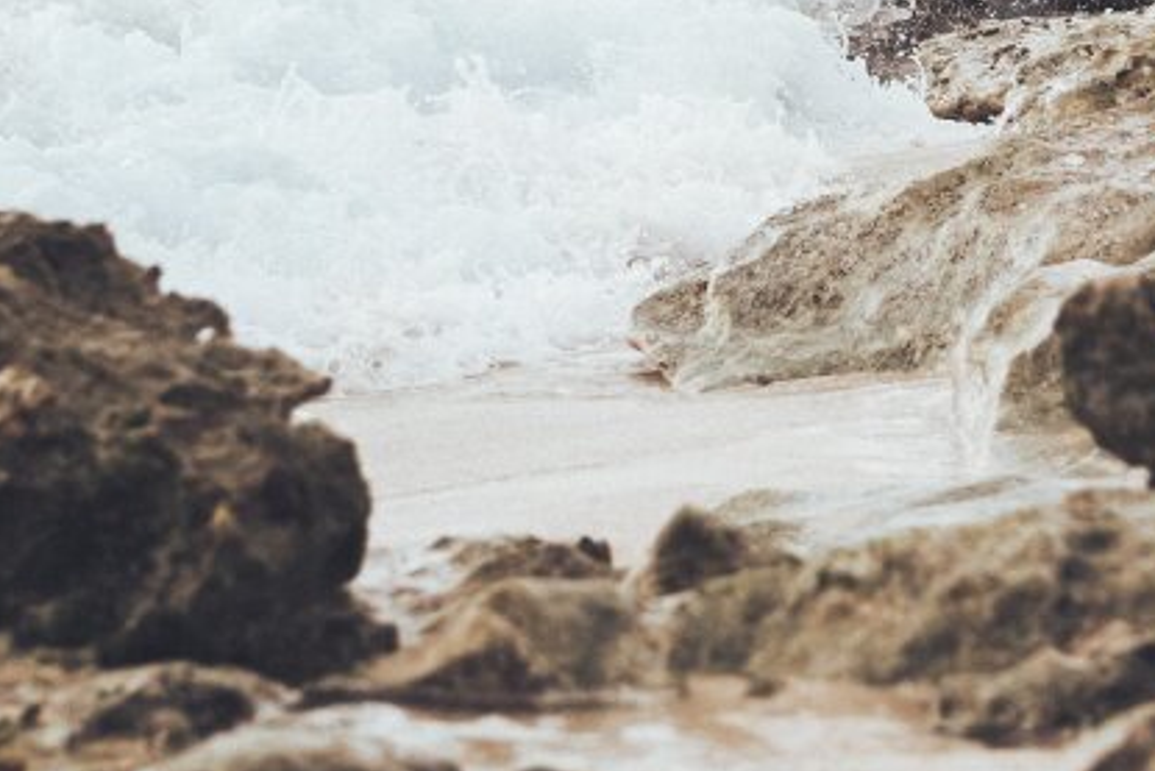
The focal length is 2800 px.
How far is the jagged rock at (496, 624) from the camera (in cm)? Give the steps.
Opposite edges: (362, 674), (635, 672)
Real span: about 26.7 cm
Apparent span = sqrt((635 - 362)^2 + (674 - 672)^2) = 273 px
Distance = focal length * real span / apparent span = 2800 * 26.7 / 273 = 273.8 cm
